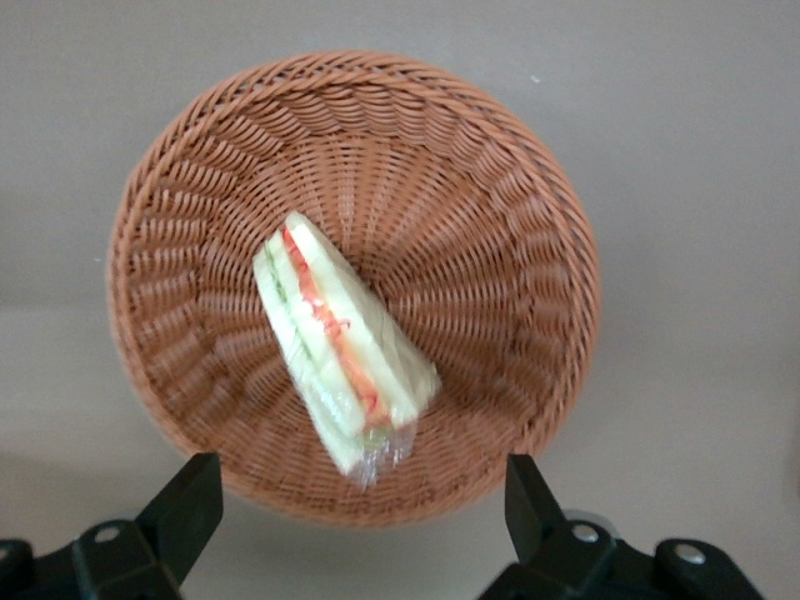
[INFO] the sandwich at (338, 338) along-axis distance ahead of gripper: 0.09m
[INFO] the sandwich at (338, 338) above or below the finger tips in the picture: above
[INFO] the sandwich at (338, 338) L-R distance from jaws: left 0.02m
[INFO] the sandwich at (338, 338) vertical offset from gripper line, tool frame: up 0.02m
